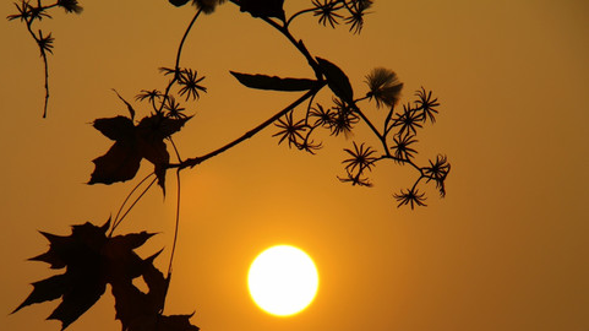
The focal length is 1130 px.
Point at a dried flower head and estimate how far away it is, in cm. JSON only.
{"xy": [383, 86], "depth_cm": 66.6}
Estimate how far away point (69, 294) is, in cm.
70.7
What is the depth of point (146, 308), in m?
0.716
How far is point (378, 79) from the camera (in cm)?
66.7
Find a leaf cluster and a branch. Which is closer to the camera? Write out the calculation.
Leaf cluster: at (131, 304), depth: about 72.0 cm
Branch: at (247, 134), depth: about 62.9 cm
Compare the depths: 62.9 < 72.0
Closer to the camera: branch
